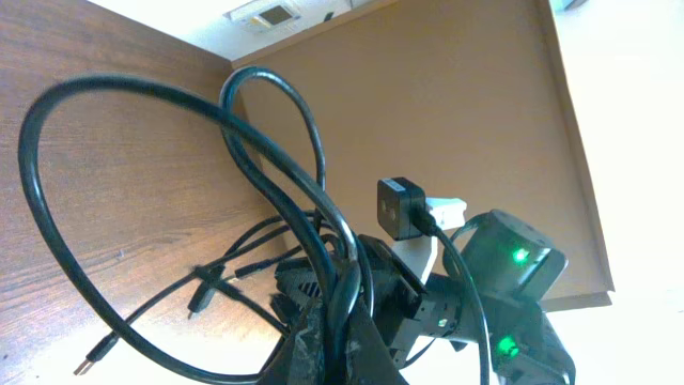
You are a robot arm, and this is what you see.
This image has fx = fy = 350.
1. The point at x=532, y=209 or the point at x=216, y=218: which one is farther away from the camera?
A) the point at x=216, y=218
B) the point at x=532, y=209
B) the point at x=532, y=209
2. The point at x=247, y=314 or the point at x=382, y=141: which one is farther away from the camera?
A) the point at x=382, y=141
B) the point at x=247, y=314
A) the point at x=382, y=141
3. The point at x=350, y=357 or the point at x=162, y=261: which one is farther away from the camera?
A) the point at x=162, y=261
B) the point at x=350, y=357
A) the point at x=162, y=261
